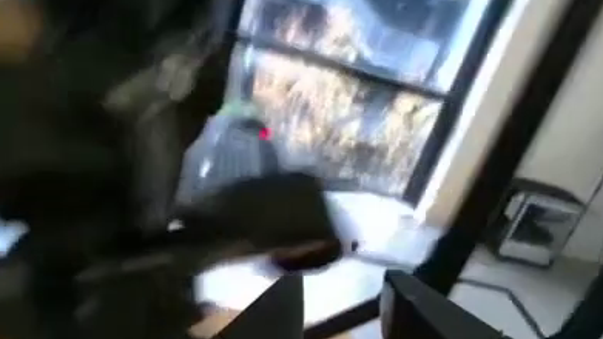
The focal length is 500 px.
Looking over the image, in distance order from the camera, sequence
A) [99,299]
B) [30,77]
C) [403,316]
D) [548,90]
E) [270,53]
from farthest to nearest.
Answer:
[270,53]
[548,90]
[99,299]
[30,77]
[403,316]

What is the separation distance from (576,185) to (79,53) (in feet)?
11.756

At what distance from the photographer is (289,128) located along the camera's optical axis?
3258 millimetres

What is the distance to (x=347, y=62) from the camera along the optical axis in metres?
3.163

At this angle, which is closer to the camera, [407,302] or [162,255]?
[407,302]

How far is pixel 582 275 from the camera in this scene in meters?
3.633

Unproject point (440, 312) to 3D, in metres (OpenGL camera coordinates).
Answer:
(0.024, -0.025, -0.085)

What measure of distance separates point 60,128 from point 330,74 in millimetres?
3097

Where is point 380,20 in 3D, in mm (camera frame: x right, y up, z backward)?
(474, 892, -3107)

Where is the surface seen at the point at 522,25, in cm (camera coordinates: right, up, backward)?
(129.4, 84.1, -301.8)

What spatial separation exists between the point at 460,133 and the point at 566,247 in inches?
43.37

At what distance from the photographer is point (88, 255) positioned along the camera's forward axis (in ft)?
0.554

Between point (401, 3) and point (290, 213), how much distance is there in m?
3.137

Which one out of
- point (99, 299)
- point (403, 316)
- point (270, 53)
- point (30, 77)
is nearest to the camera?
point (403, 316)

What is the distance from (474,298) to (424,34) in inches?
63.92

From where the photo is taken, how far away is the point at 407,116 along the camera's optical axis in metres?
3.333

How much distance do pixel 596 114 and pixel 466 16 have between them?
978 millimetres

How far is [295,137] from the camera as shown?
3.290m

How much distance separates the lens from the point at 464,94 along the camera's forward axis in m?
3.278

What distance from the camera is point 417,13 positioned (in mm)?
3110

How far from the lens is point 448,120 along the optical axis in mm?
3364

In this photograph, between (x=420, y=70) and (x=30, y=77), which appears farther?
(x=420, y=70)

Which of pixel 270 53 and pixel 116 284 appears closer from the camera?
pixel 116 284
